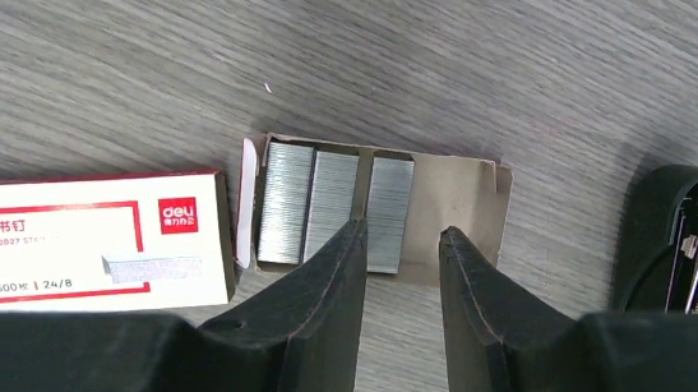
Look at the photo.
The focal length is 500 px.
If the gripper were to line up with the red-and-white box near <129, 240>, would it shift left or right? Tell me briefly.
It's left for the red-and-white box near <129, 240>.
